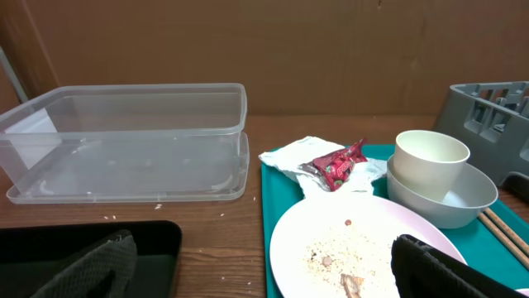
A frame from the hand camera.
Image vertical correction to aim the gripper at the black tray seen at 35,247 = down
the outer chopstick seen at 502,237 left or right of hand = right
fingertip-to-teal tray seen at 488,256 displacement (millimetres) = right: 237, down: 155 and forward: 135
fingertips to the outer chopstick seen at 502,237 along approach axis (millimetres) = 157
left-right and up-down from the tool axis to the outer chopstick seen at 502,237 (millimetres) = right: 268 and down: 149
